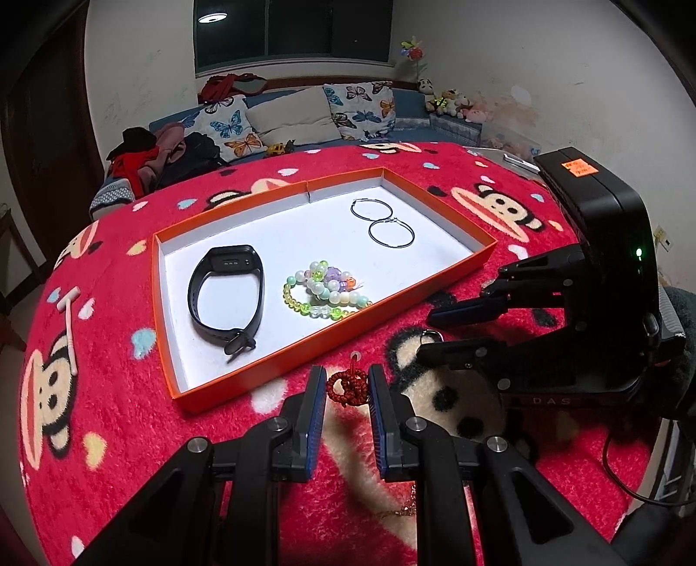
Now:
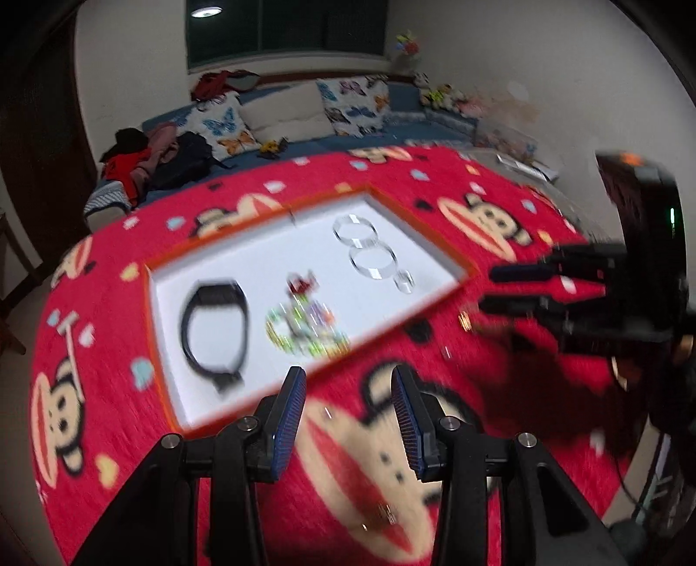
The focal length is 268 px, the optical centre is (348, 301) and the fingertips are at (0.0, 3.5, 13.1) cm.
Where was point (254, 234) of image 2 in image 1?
[269, 207]
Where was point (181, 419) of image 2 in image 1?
[182, 386]
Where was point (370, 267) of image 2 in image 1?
[389, 242]
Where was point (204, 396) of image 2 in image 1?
[210, 362]
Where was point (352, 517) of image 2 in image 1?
[380, 502]
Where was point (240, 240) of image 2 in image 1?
[255, 213]
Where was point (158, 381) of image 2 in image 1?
[160, 348]
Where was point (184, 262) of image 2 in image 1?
[195, 233]
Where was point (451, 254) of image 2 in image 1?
[468, 231]
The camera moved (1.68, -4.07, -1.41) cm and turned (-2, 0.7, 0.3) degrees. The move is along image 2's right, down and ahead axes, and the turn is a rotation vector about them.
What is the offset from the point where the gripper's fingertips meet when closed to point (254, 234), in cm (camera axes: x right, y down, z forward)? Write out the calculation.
Same point in image 1: (269, 207)
Lens distortion: small
Corrected for the turn = (269, 207) rotated by (2, -0.7, -0.3) degrees = (264, 196)
Parallax in y = 196 − 234 = -38 px
Pixels from centre = 196 − 301 = -105 px
Depth = (focal length × move down − pixels from centre × move ahead) ÷ parallax = (268 × (-4.07) − (-105) × (-1.41)) ÷ (-38) = (-1090.76 − 148.05) ÷ (-38) = -1238.81 ÷ (-38) = 32.6 cm
Right of the camera ≈ -12.2 cm
Down from the camera ≈ -8.8 cm
From the fingertips = (right, down, depth) − fingertips = (-12.2, -8.8, 32.6) − (0.0, 3.5, 13.1) = (-12.2, -12.3, 19.5) cm
Between the fingers? no
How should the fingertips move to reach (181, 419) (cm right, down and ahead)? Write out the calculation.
Same point in image 1: (182, 386)
Lens distortion: too large to triangulate
Estimated depth ≈ 17.5 cm
Right of the camera ≈ -13.9 cm
Down from the camera ≈ 9.7 cm
From the fingertips = (right, down, depth) − fingertips = (-13.9, 9.7, 17.5) − (0.0, 3.5, 13.1) = (-13.9, 6.2, 4.4) cm
Between the fingers? no
